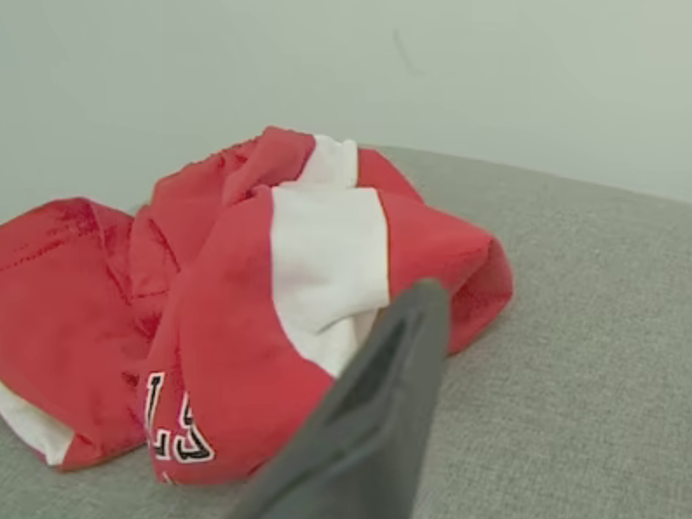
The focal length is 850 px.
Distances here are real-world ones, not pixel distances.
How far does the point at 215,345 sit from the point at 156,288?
0.074m

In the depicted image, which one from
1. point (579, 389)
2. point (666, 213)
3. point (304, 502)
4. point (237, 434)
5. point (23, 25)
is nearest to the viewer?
point (304, 502)

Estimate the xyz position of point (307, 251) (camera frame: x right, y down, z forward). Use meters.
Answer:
(-0.011, -0.003, 0.297)

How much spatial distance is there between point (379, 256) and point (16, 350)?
0.136 metres

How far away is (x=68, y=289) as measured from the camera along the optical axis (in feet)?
1.174

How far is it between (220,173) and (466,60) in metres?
0.332

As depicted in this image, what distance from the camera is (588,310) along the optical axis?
14.03 inches

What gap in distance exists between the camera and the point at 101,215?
1.233 feet

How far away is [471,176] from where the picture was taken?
0.513 meters

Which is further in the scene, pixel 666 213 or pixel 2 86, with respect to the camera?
pixel 2 86

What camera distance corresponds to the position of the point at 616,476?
0.267 m

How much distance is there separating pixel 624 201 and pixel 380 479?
413 millimetres

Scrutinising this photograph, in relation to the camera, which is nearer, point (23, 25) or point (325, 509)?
point (325, 509)

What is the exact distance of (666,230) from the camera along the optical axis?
426 mm

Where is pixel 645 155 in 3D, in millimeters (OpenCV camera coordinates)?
(232, -84, 632)

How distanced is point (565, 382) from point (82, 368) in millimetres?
170

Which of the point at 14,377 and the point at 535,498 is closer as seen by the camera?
the point at 535,498

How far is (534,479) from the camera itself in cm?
27.1

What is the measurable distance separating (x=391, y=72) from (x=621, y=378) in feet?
1.483

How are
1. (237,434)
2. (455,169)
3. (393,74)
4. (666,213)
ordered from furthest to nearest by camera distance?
(393,74) > (455,169) > (666,213) > (237,434)

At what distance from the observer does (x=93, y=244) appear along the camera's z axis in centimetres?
37.3

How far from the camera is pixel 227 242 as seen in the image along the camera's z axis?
299mm

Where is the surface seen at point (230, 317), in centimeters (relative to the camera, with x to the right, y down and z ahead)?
(-3.4, 1.9, 28.5)
